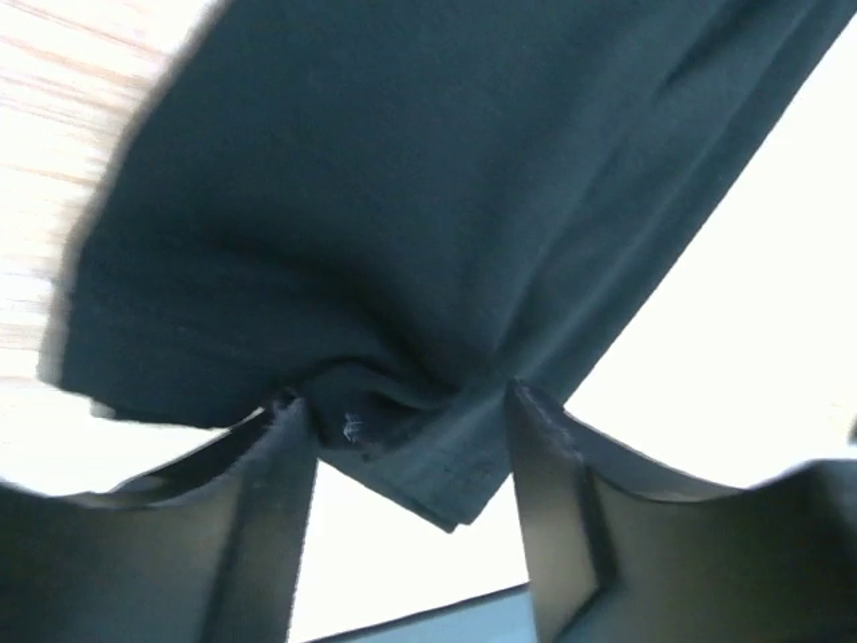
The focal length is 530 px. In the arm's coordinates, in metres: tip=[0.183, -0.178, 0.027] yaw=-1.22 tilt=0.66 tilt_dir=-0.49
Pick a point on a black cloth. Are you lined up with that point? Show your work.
Black cloth: at (388, 208)
Spot straight below the gripper: (401, 373)
Offset right in the picture: about -0.002 m
Offset up in the picture: about 0.050 m
Picture right, in the arm's axes = (cos(yaw), sin(yaw)) = (cos(-1.22), sin(-1.22)) = (0.344, -0.939)
Picture up, in the arm's axes = (-sin(yaw), cos(yaw)) = (0.939, 0.344)
Move = offset right * picture right + offset up * picture up = -0.002 * (0.344, -0.939) + 0.050 * (0.939, 0.344) = (0.046, 0.019) m
Goal = tip + move = (0.183, -0.178) + (0.046, 0.019) = (0.229, -0.159) m
Length of the move = sqrt(0.046^2 + 0.019^2) = 0.050 m
Lined up (within 0.02 m)? 0.050 >= 0.02, so no
